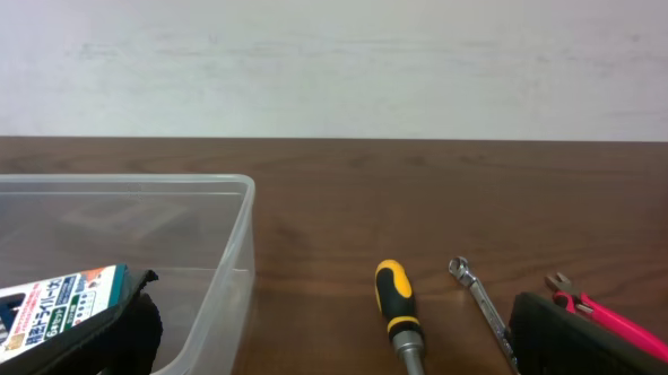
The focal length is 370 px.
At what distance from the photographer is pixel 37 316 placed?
0.27 m

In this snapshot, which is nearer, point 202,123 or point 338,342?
point 338,342

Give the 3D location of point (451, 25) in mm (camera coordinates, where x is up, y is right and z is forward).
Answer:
(231, 167, 523)

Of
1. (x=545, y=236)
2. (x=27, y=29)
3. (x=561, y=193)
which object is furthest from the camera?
(x=27, y=29)

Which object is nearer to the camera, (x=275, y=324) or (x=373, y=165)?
(x=275, y=324)

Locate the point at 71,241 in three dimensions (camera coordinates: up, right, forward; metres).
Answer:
(-0.048, -0.235, 0.323)

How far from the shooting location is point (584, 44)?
527mm

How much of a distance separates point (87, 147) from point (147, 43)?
0.643 ft

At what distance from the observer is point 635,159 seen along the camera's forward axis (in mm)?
542

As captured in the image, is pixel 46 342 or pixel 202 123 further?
pixel 202 123

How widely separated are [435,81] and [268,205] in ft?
1.05

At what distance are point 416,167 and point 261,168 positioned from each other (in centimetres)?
22.0

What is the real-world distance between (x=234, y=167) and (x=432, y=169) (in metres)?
0.28

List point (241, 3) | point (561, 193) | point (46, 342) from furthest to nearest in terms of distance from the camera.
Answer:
point (241, 3) → point (561, 193) → point (46, 342)

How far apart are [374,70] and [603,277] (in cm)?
39.1

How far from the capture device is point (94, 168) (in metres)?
0.52

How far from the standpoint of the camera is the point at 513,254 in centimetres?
36.5

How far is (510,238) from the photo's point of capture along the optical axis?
38.8cm

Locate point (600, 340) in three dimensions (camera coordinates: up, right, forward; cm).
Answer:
(-2.9, 5.0, 6.9)

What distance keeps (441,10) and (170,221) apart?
0.45 meters

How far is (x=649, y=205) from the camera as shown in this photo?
44.0 cm

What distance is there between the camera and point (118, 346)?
0.256 ft

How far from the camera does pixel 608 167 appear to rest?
522 mm
